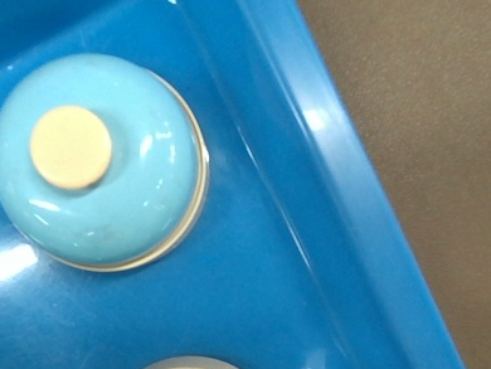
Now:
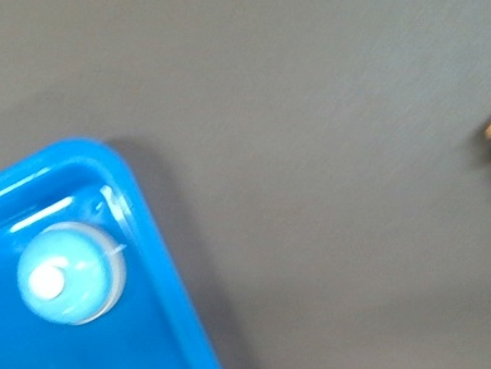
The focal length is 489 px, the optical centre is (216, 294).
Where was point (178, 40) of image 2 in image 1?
out of view
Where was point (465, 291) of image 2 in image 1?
out of view
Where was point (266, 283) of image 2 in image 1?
[485, 178]
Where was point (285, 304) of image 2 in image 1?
out of view
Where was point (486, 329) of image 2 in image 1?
out of view
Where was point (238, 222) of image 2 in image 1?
[433, 62]
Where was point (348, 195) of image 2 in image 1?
out of view
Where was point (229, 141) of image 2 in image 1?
out of view
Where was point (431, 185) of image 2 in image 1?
out of view
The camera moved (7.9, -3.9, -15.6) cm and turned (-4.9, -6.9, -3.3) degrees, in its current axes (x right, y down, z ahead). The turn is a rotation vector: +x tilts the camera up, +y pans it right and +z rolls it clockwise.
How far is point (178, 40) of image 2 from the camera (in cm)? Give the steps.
In image 1: out of view, so can't triangulate
Depth ≈ 28.1 cm
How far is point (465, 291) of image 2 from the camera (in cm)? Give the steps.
In image 1: out of view, so can't triangulate
Depth ≈ 28.2 cm
